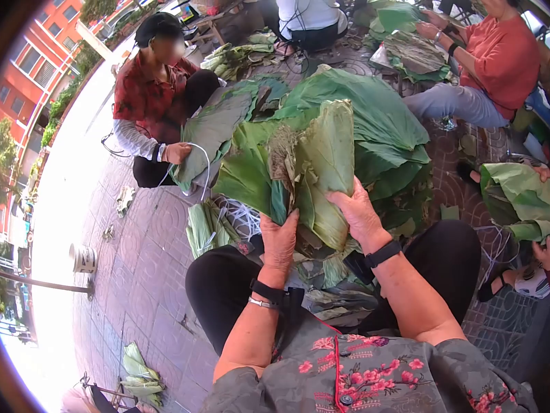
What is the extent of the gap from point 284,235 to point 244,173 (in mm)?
128

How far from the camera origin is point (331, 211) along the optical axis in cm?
38.8

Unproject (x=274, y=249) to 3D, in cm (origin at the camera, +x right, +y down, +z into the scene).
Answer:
(-0.1, 7.5, 36.3)

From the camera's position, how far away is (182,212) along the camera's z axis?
111.4 cm

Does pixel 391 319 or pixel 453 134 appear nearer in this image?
pixel 391 319

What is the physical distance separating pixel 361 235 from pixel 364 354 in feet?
0.67

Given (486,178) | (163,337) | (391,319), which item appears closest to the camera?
(391,319)

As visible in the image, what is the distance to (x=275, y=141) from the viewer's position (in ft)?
1.16

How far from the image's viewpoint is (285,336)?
1.210ft

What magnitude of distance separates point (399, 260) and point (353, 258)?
0.09 metres

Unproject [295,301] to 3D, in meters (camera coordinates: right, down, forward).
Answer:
(0.036, 0.181, 0.372)

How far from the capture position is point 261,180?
1.263 feet

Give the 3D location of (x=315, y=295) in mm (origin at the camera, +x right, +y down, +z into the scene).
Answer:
(156, 354, 776)

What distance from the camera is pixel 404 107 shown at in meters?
0.55

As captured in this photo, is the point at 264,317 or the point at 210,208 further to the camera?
the point at 210,208

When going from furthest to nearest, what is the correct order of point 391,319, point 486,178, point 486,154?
1. point 486,154
2. point 486,178
3. point 391,319

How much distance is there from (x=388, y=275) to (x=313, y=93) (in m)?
0.50

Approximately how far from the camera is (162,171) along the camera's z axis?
0.78m

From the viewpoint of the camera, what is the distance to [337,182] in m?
0.39

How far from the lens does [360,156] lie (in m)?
0.48

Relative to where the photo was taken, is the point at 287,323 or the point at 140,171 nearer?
the point at 287,323

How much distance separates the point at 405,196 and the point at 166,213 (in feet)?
4.00

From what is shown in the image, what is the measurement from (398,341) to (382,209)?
20.61 inches
